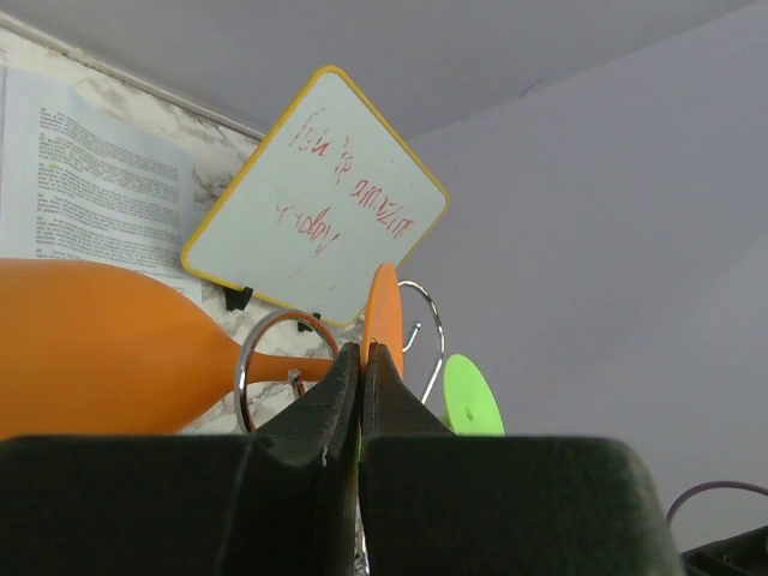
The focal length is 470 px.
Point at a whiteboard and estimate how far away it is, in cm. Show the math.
Position in the image: (334, 198)
Edge pixels: (261, 297), (390, 127)
Span in pixels = sqrt((390 - 261)**2 + (297 - 127)**2) = 213 px
Real span ~ 27.7 cm
Distance = focal length * real span / span in pixels = 470 * 27.7 / 213 = 61.1 cm
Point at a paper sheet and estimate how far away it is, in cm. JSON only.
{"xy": [97, 191], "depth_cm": 47.4}
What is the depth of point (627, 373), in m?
0.787
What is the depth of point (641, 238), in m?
0.775
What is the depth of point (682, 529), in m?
0.757
